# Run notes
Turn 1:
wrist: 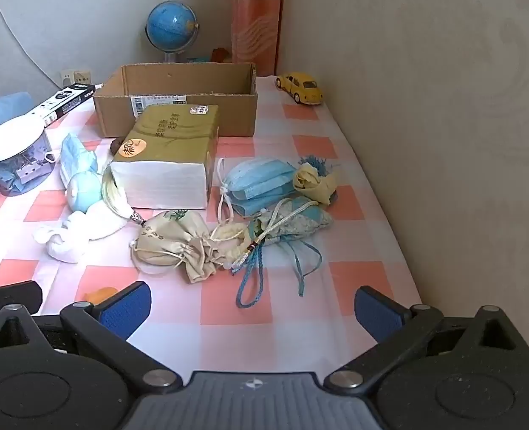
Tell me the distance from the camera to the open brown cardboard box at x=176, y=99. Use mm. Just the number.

380

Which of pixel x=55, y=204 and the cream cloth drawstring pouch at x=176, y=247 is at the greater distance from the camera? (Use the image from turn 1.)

pixel x=55, y=204

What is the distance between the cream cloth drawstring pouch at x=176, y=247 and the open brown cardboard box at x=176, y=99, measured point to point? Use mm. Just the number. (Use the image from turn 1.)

223

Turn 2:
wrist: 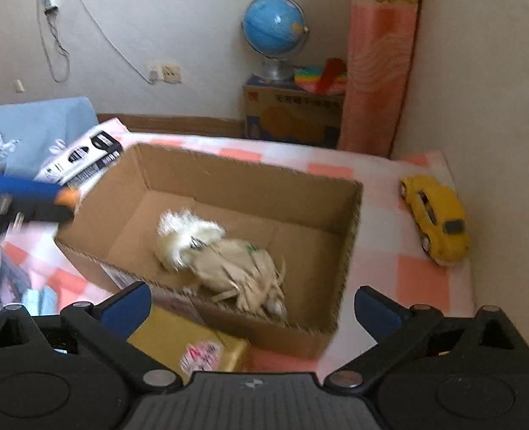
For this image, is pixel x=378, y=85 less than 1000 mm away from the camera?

yes

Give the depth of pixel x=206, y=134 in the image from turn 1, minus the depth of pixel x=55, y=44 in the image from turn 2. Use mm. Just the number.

-847

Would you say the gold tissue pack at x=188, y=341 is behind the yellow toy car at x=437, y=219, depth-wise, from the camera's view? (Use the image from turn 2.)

no

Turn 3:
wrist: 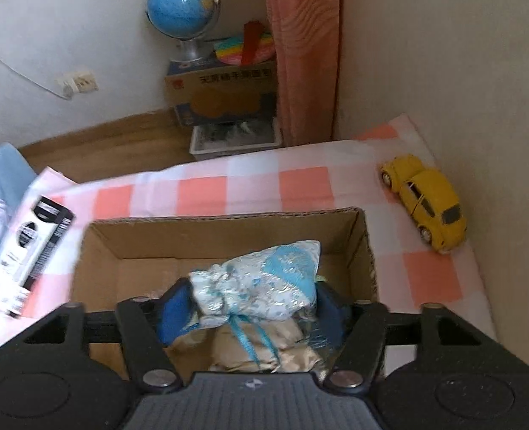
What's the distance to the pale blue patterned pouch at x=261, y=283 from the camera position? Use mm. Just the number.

128

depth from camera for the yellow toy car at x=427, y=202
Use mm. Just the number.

271

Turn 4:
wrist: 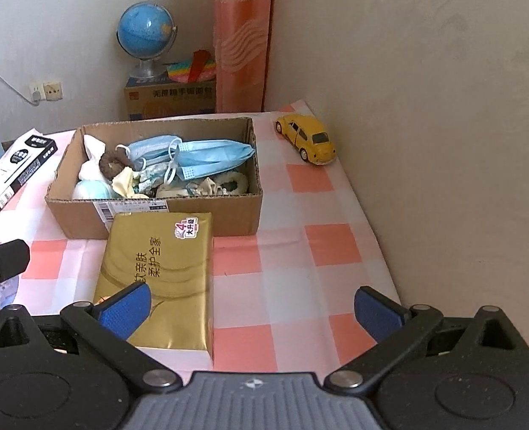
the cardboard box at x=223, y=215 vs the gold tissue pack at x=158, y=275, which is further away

cardboard box

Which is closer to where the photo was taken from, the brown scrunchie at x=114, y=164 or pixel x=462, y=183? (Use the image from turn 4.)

pixel x=462, y=183

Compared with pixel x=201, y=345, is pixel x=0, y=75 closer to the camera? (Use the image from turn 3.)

no

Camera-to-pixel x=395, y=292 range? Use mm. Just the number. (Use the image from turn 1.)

262

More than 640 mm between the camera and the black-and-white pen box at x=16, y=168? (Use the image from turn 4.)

no

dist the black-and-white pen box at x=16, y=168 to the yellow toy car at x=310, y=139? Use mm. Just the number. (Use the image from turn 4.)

444

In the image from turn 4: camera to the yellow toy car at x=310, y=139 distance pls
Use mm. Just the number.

429

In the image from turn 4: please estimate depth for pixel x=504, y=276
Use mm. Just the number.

177

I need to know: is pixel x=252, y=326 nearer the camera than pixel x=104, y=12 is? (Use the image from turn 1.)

yes

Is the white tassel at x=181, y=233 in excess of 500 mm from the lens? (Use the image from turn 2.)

no

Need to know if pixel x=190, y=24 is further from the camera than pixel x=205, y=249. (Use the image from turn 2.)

yes

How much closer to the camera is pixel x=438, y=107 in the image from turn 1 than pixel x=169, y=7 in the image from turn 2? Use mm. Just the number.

750

